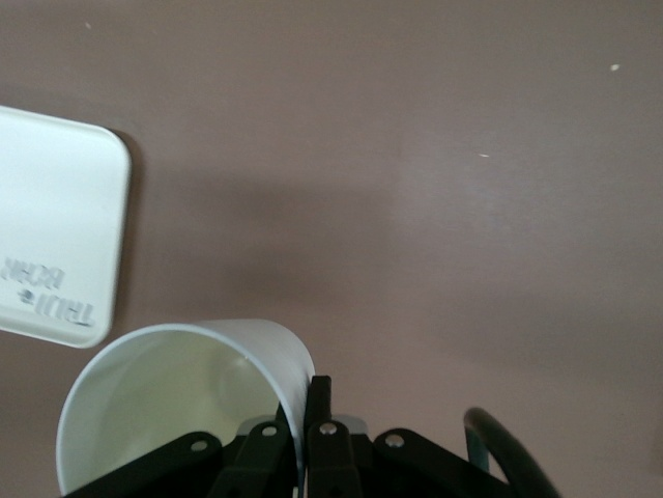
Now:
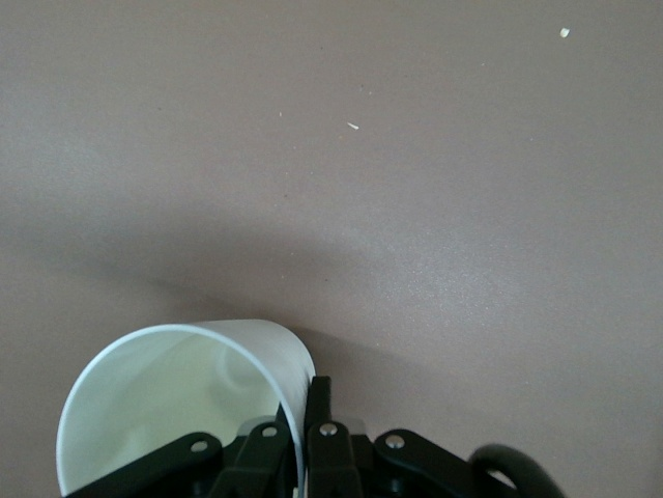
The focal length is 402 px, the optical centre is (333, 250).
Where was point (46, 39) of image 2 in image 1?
[294, 138]
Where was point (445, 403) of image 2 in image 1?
[559, 305]
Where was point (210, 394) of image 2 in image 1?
[429, 320]
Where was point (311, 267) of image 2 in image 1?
[471, 242]
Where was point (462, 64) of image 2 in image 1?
[548, 103]
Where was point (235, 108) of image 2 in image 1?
[412, 158]
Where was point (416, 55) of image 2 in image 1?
[518, 103]
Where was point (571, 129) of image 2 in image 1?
[623, 130]
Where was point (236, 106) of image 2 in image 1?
[413, 156]
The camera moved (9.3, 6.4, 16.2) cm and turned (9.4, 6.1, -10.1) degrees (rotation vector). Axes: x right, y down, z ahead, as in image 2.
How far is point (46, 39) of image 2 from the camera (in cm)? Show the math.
In image 1: (294, 138)
Lens distortion: small
Corrected for the turn = (294, 138) rotated by (-9.4, -6.1, 10.1) degrees = (267, 197)
Disparity in x = 267 − 46 = 221 px
Pixels from centre = 267 − 333 = -66 px
Depth = (focal length × move right − pixels from centre × move ahead) ÷ disparity = (402 × 9.3 − (-66) × 16.2) ÷ 221 = (3738.6 − (-1069.2)) ÷ 221 = 4807.8 ÷ 221 = 21.8 cm
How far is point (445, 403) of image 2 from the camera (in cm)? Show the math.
In image 1: (559, 305)
Lens distortion: small
Corrected for the turn = (559, 305) rotated by (-9.4, -6.1, 10.1) degrees = (496, 405)
Disparity in x = 496 − 445 = 51 px
Pixels from centre = 496 − 333 = 163 px
Depth = (focal length × move right − pixels from centre × move ahead) ÷ disparity = (402 × 9.3 − 163 × 16.2) ÷ 51 = (3738.6 − 2640.6) ÷ 51 = 1098 ÷ 51 = 21.5 cm
